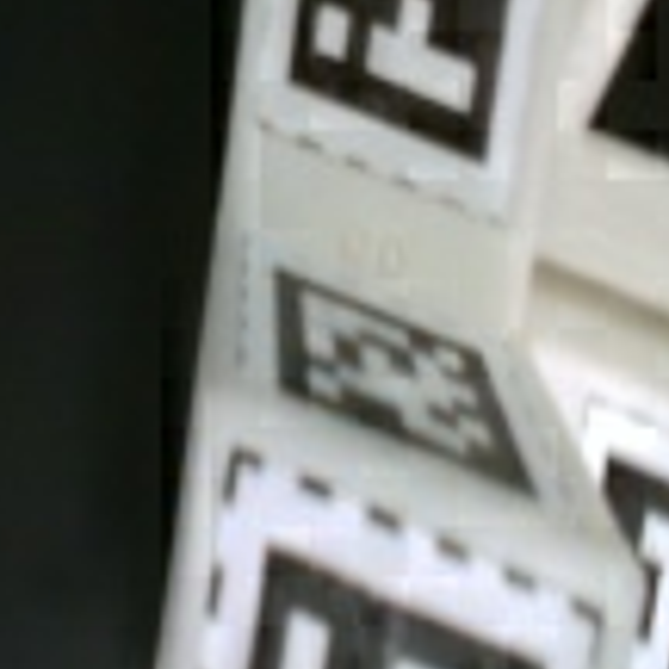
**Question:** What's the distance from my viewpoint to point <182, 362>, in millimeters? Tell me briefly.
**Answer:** From the viewpoint of this photo, point <182, 362> is 196 millimeters away.

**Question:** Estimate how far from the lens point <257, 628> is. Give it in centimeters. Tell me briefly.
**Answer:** Seen from the camera, point <257, 628> lies at a depth of 6.7 centimeters.

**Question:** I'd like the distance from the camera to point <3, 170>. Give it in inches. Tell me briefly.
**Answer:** In camera coordinates, point <3, 170> has a depth of 7.4 inches.

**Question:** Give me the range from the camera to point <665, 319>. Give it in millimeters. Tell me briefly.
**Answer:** From the lens, point <665, 319> is about 107 millimeters away.

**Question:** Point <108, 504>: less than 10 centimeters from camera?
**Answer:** No

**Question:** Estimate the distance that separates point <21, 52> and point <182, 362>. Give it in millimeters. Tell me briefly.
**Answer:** Point <182, 362> lies at a distance from point <21, 52> of about 47 millimeters.

